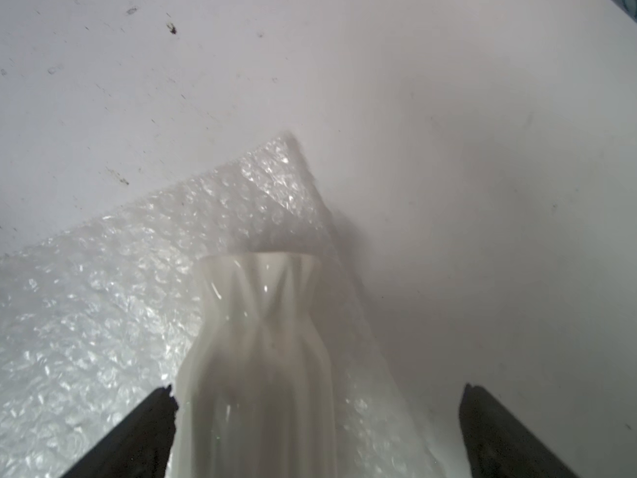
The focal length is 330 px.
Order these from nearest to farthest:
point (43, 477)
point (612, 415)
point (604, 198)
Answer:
point (43, 477)
point (612, 415)
point (604, 198)

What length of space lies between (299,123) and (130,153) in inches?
3.52

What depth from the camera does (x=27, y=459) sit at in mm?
143

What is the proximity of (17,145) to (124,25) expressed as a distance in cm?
8.0

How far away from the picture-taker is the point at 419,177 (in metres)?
0.192

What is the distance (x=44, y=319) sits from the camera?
0.491ft

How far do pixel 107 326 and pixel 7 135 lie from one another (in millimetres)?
101

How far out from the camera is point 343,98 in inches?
7.51

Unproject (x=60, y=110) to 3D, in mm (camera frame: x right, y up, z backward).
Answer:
(-131, 61, -163)

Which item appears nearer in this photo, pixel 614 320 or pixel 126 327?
pixel 126 327

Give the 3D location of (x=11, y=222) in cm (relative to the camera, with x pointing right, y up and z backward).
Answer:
(-14.2, 0.7, -15.3)

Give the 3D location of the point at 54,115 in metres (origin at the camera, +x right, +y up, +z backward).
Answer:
(-0.133, 0.058, -0.162)

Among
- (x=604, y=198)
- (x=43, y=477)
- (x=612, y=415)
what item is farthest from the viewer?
(x=604, y=198)

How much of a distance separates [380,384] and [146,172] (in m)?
0.155

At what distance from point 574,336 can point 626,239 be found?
7.4cm

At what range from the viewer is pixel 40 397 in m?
0.146

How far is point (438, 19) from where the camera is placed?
213 mm

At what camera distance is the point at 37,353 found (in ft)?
0.485

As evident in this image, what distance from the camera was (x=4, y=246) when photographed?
151 mm

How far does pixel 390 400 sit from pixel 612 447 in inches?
5.16

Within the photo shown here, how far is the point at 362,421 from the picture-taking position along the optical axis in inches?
6.59

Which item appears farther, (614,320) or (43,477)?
(614,320)
